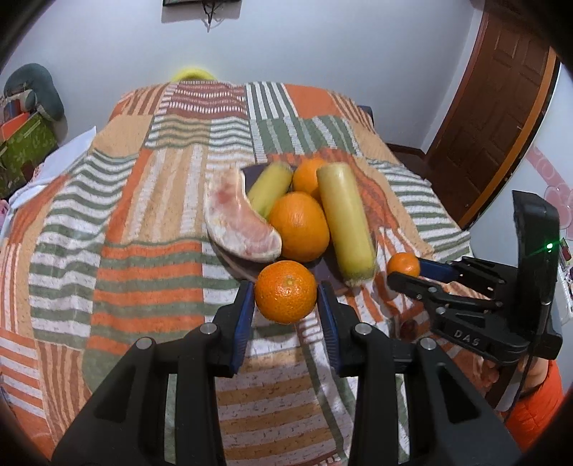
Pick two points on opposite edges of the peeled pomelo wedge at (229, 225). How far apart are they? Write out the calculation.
Real span ≈ 4.3 cm
Endpoints: (210, 237), (254, 211)
Span in pixels = √((254 - 210)² + (237 - 211)²) = 51 px
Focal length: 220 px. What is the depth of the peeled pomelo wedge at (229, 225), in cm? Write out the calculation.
Depth = focal length · real span / span in pixels = 220 · 4.3 / 51 = 18.5 cm
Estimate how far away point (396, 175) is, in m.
0.370
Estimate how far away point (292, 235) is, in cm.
18.2
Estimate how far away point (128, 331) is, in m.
0.136
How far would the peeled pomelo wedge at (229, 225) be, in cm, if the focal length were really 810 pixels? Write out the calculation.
Depth = focal length · real span / span in pixels = 810 · 4.3 / 51 = 68.3 cm
